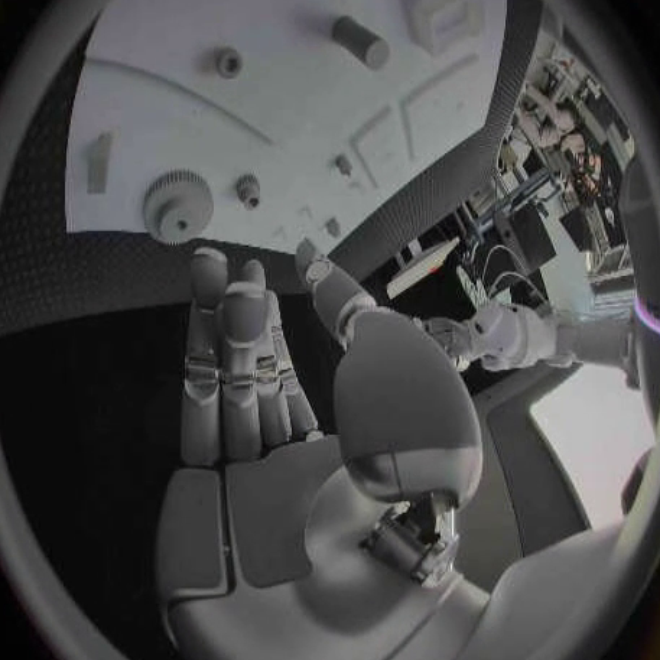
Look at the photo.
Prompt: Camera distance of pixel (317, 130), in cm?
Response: 13.8 cm

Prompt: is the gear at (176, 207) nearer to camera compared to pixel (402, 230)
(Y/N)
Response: Y

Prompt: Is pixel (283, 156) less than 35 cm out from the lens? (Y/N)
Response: Y

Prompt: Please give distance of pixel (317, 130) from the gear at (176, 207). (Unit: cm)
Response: 12.9 cm

